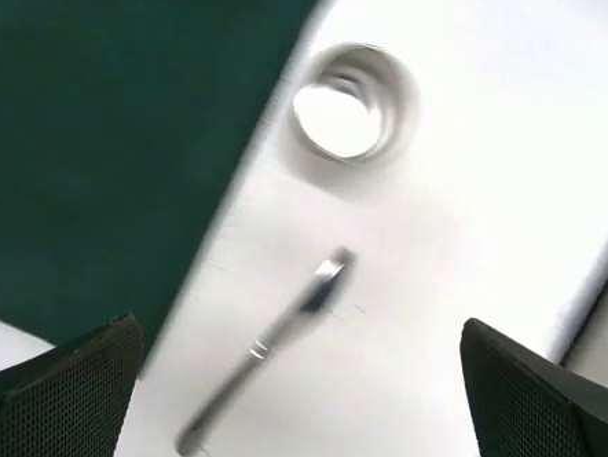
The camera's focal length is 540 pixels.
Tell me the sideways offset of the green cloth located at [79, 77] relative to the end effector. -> 17.9 cm to the left
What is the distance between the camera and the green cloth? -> 40.3 cm
